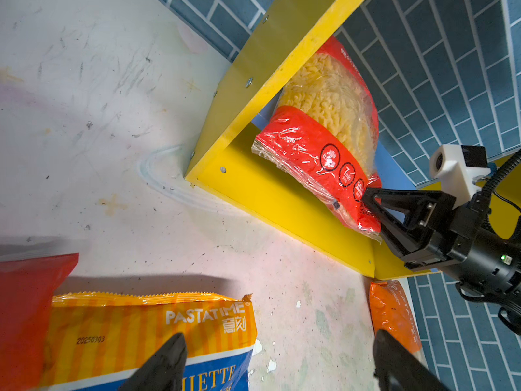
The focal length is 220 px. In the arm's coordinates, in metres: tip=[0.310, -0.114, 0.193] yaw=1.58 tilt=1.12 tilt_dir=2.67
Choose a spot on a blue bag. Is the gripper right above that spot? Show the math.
Blue bag: at (126, 331)
Going straight down, the gripper lands at: (160, 336)
Error right in the picture ≈ -0.026 m
Error up in the picture ≈ 0.003 m
Picture right, in the arm's axes = (cos(yaw), sin(yaw)) = (cos(1.58), sin(1.58)) = (-0.009, 1.000)
Picture up, in the arm's axes = (-sin(yaw), cos(yaw)) = (-1.000, -0.009)
Move = error right × picture right + error up × picture up = -0.026 × (-0.009, 1.000) + 0.003 × (-1.000, -0.009) = (-0.003, -0.026) m
Target = tip + move = (0.310, -0.114) + (-0.003, -0.026) = (0.307, -0.140) m
Distance to move = √((-0.003)² + (-0.026)²) = 0.026 m
Lined up (within 0.02 m)? 0.026 ≥ 0.02, so no
